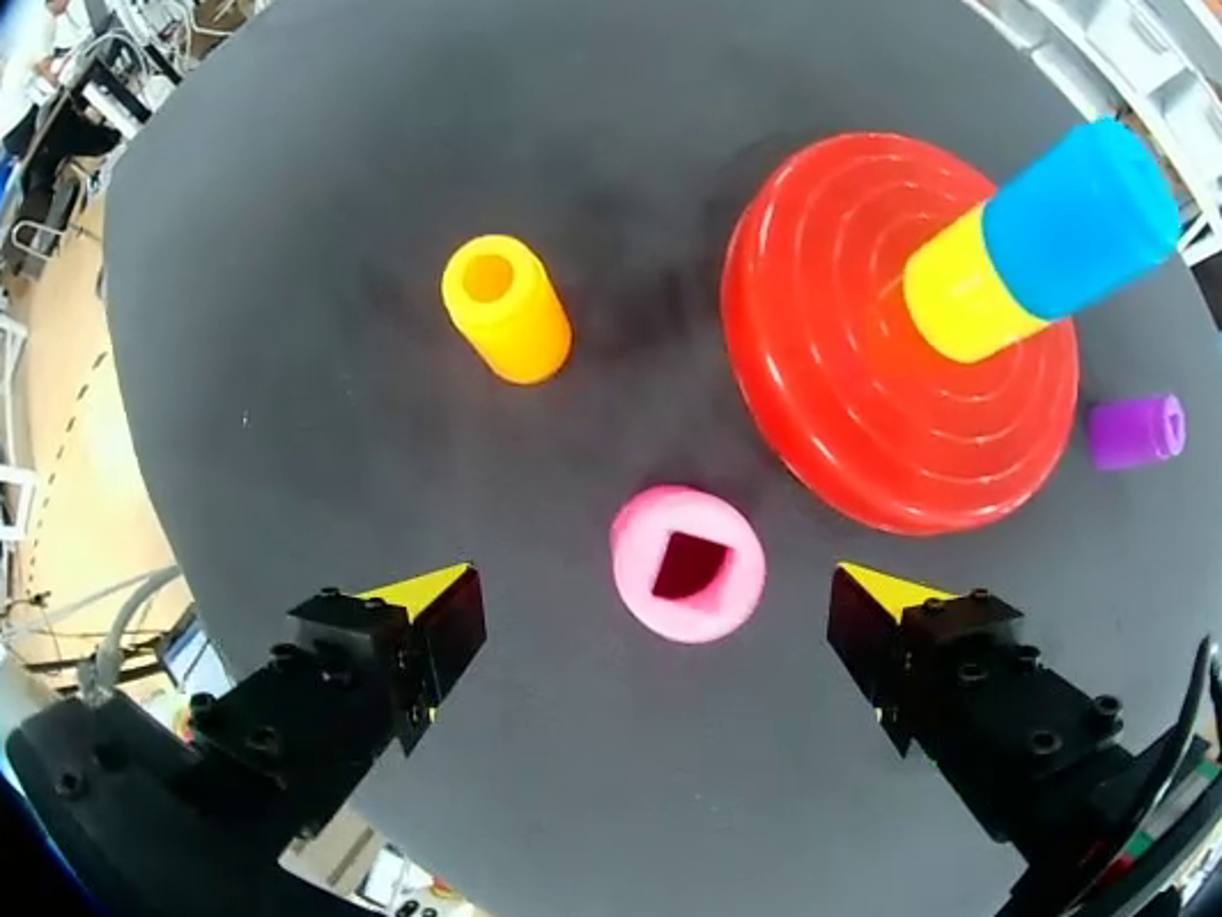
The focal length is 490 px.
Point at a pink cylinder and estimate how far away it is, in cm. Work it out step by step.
Position in the image: (690, 559)
Edge pixels: (614, 564), (763, 564)
Apparent size = 763 - 614 = 149 px
Physical size ≈ 3.4 cm
Distance = focal length × physical size / apparent size = 490 × 3.4 / 149 = 11.2 cm
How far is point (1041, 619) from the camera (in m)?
0.162
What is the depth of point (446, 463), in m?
0.156
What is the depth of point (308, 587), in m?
0.141
